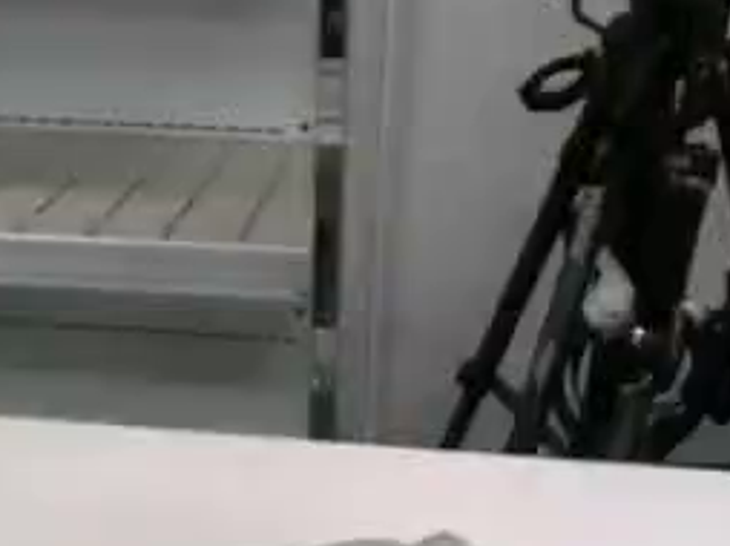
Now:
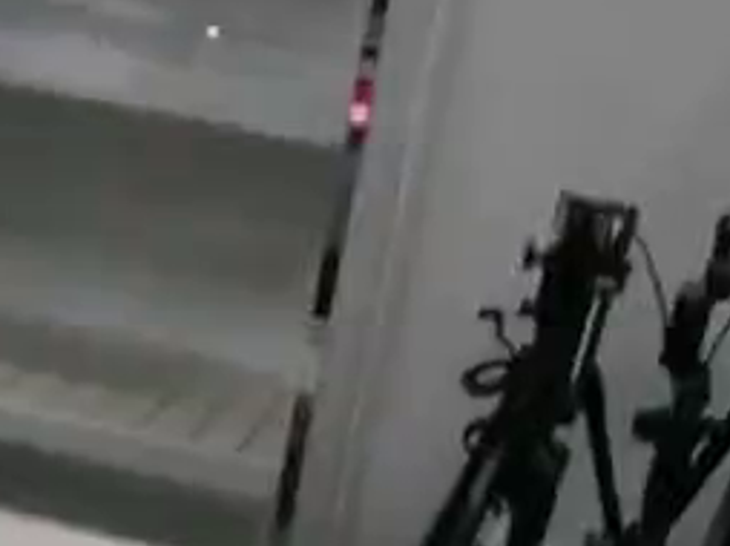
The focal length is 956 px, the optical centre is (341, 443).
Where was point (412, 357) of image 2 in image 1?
[442, 83]
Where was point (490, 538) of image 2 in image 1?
[596, 308]
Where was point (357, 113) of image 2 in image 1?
out of view
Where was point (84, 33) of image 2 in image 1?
out of view
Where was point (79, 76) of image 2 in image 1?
out of view
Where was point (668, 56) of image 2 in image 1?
out of view
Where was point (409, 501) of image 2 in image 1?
[464, 272]
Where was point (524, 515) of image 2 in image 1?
[662, 261]
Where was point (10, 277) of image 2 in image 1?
out of view
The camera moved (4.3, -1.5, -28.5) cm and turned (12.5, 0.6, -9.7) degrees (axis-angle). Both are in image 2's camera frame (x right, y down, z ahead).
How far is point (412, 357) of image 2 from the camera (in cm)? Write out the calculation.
Match in image 1: (442, 83)
Lens distortion: small
With the camera's turn undone = (442, 83) rotated by (-12.5, -0.6, 9.7) degrees = (466, 325)
Shift in x = 466 - 412 = 54 px
Pixels from centre = 466 - 341 = 125 px
Depth = (focal length × move right - pixels from centre × move ahead) / shift = (956 × 4.3 - 125 × (-28.5)) / 54 = (4110.8 - (-3562.5)) / 54 = 7673.3 / 54 = 142.1 cm
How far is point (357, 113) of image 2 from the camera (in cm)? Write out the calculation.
Match in image 1: out of view, so can't triangulate
Depth by eye ≈ 79.3 cm
